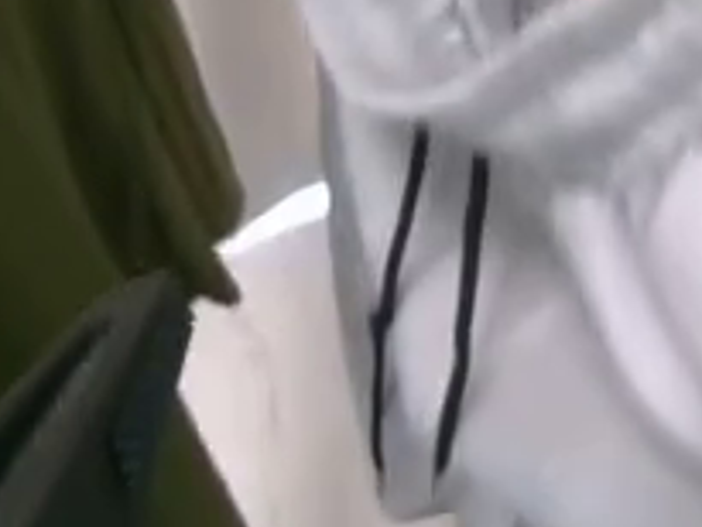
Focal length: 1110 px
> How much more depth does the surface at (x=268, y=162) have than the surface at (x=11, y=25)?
0.98 metres
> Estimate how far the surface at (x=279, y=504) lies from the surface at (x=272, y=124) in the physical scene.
0.47 metres
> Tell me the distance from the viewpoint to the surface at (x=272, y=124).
1.39 metres
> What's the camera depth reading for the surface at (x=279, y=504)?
1.20 metres
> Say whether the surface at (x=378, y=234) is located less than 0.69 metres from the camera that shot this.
yes
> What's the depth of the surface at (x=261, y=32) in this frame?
1.29 metres
